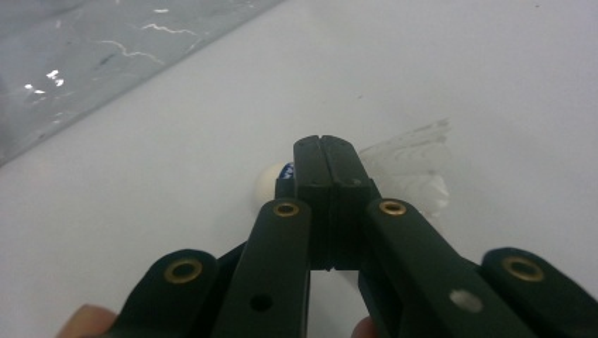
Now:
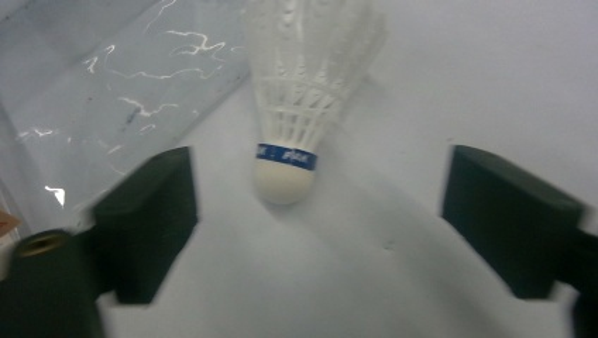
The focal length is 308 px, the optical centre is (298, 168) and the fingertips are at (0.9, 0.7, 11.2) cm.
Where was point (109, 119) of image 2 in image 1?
[83, 59]
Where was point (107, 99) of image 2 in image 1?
[85, 44]
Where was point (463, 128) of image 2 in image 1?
[371, 90]
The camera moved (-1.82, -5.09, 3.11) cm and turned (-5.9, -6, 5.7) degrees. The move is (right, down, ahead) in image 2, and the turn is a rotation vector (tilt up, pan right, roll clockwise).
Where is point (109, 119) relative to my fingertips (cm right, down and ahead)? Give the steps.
Same point in image 1: (83, 59)
Lens distortion: small
Corrected for the turn = (83, 59) rotated by (5.9, 6, -5.7) degrees = (110, 51)
Parallax in y = 51 - 119 = -68 px
Pixels from centre = 51 - 168 = -117 px
Depth = (focal length · move down - pixels from centre · move ahead) / parallax = (308 · (-5.09) - (-117) · 3.11) / (-68) = (-1567.72 - (-363.87)) / (-68) = -1203.85 / (-68) = 17.7 cm
Right of the camera = (x - centre x) · depth / focal length = (109 - 298) · 17.7 / 308 = -10.9 cm
Down from the camera = (y - centre y) · depth / focal length = (119 - 168) · 17.7 / 308 = -2.8 cm
From the fingertips = (right, down, depth) - fingertips = (-10.9, -2.8, 17.7) - (0.9, 0.7, 11.2) = (-11.8, -3.5, 6.5) cm
If I closed now, would that point be between the fingertips? no
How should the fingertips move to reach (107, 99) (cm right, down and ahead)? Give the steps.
Same point in image 1: (85, 44)
Lens distortion: small
Corrected for the turn = (85, 44) rotated by (5.9, 6, -5.7) degrees = (110, 35)
Parallax in y = 35 - 99 = -64 px
Pixels from centre = 35 - 168 = -133 px
Depth = (focal length · move down - pixels from centre · move ahead) / parallax = (308 · (-5.09) - (-133) · 3.11) / (-64) = (-1567.72 - (-413.63)) / (-64) = -1154.09 / (-64) = 18.0 cm
Right of the camera = (x - centre x) · depth / focal length = (107 - 298) · 18.0 / 308 = -11.2 cm
Down from the camera = (y - centre y) · depth / focal length = (99 - 168) · 18.0 / 308 = -4.0 cm
From the fingertips = (right, down, depth) - fingertips = (-11.2, -4.0, 18.0) - (0.9, 0.7, 11.2) = (-12.1, -4.7, 6.8) cm
If I closed now, would that point be between the fingertips? no
